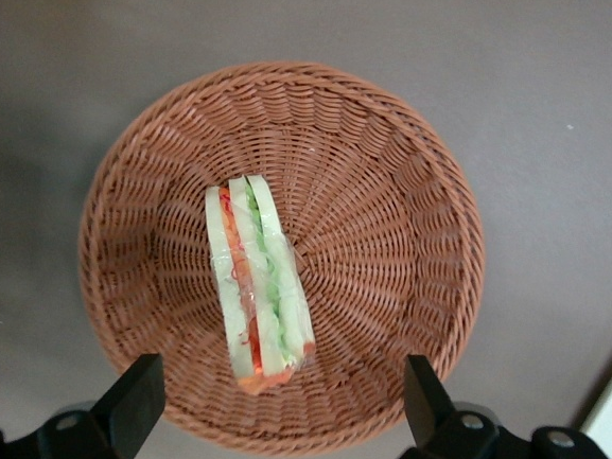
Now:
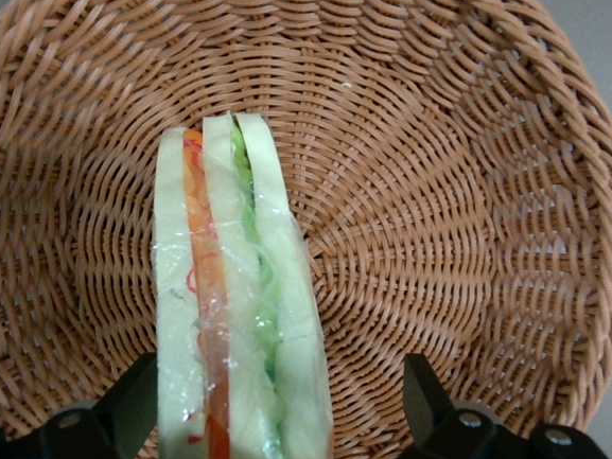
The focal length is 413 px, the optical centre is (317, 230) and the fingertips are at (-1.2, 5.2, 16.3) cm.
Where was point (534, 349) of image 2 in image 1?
[438, 299]
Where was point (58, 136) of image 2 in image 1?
[145, 197]
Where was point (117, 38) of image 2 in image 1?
[176, 140]
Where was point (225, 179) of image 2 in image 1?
[245, 217]
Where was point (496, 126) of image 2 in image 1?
[403, 168]
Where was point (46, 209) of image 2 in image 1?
[140, 240]
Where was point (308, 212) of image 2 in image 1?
[295, 229]
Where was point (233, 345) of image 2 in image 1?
[257, 302]
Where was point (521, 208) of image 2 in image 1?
[424, 214]
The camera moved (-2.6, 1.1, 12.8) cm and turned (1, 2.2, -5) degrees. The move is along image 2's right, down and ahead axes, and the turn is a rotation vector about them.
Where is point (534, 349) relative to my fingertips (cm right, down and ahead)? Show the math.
Match in image 1: (438, 299)
Lens distortion: small
Without the rotation = (438, 299) rotated by (-1, -2.2, 5) degrees = (415, 315)
Disparity in x = 415 - 534 = -119 px
Pixels from centre = 415 - 317 = 98 px
Depth = (focal length * move right - pixels from centre * move ahead) / disparity = (413 * (-2.6) - 98 * 12.8) / (-119) = (-1073.8 - 1254.4) / (-119) = -2328.2 / (-119) = 19.6 cm
Right of the camera = (x - centre x) * depth / focal length = (534 - 317) * 19.6 / 413 = 10.3 cm
Down from the camera = (y - centre y) * depth / focal length = (349 - 230) * 19.6 / 413 = 5.6 cm
From the fingertips = (right, down, depth) - fingertips = (10.3, 5.6, 19.6) - (-1.2, 5.2, 16.3) = (11.5, 0.4, 3.3) cm
Between the fingers? no
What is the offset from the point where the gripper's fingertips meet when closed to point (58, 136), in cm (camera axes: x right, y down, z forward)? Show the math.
Match in image 1: (145, 197)
Lens distortion: small
Without the rotation = (145, 197) rotated by (-1, -2.2, 5) degrees = (130, 188)
Disparity in x = 130 - 58 = 72 px
Pixels from centre = 130 - 317 = -187 px
Depth = (focal length * move right - pixels from centre * move ahead) / disparity = (413 * (-2.6) - (-187) * 12.8) / 72 = (-1073.8 - (-2393.6)) / 72 = 1319.8 / 72 = 18.3 cm
Right of the camera = (x - centre x) * depth / focal length = (58 - 317) * 18.3 / 413 = -11.5 cm
Down from the camera = (y - centre y) * depth / focal length = (136 - 230) * 18.3 / 413 = -4.2 cm
From the fingertips = (right, down, depth) - fingertips = (-11.5, -4.2, 18.3) - (-1.2, 5.2, 16.3) = (-10.3, -9.4, 2.0) cm
Between the fingers? no
